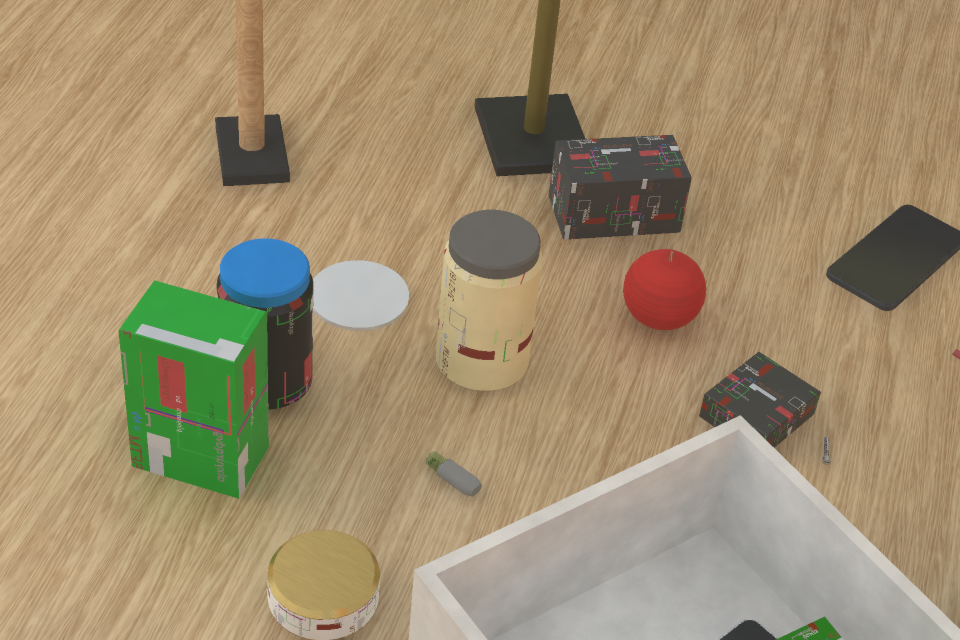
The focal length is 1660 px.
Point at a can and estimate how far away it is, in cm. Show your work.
Position in the image: (323, 585)
Edges: (267, 585), (379, 585)
Apparent size = 379 - 267 = 112 px
Physical size ≈ 8.4 cm
Distance = focal length * physical size / apparent size = 1660 * 8.4 / 112 = 124.5 cm
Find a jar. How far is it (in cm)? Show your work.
Position in the image: (488, 299)
Edges: (478, 389), (498, 210)
Apparent size = sqrt((498 - 478)^2 + (389 - 210)^2) = 180 px
Physical size ≈ 15.9 cm
Distance = focal length * physical size / apparent size = 1660 * 15.9 / 180 = 146.6 cm
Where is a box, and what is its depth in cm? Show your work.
Position in the image: (618, 186)
Edges: (549, 190), (690, 183)
Apparent size = sqrt((690 - 549)^2 + (190 - 183)^2) = 141 px
Physical size ≈ 13.9 cm
Distance = focal length * physical size / apparent size = 1660 * 13.9 / 141 = 163.6 cm
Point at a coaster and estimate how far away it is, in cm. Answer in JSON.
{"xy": [359, 295], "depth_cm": 152.6}
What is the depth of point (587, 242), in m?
1.614
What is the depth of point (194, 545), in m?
1.304
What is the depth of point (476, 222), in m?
1.393
